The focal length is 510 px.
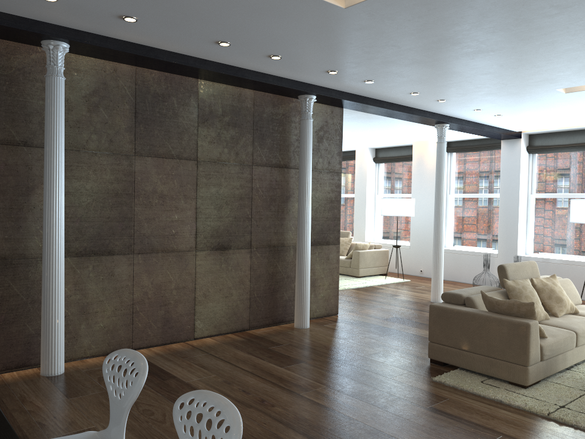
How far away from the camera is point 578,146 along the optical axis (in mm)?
8999

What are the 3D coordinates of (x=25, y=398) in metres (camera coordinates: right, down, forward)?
(-2.06, 1.38, 3.92)

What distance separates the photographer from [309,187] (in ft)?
20.7

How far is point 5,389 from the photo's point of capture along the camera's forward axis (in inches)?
161

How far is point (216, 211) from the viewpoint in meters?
5.80

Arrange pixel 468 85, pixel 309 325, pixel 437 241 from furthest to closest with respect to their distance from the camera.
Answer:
pixel 437 241
pixel 309 325
pixel 468 85

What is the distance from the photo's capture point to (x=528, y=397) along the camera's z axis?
411 cm

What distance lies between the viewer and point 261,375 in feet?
15.0

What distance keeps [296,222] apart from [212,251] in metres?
1.29

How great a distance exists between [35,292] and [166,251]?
132 cm

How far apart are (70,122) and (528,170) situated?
27.4 ft

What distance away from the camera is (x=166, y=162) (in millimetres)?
5381

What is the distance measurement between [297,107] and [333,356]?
3.18 meters

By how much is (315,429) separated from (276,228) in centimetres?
321

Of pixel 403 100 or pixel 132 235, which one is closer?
pixel 132 235

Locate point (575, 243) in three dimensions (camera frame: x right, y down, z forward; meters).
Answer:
(5.12, 0.44, 9.17)

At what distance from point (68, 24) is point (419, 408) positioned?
4193 millimetres

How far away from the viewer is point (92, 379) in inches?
171

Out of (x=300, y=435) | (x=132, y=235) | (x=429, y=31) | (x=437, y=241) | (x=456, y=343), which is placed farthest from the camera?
(x=437, y=241)

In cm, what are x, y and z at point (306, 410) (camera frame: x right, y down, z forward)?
(10, 143, 379)

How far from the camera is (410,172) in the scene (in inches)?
472

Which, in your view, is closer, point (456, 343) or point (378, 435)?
point (378, 435)

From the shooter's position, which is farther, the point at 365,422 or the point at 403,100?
the point at 403,100
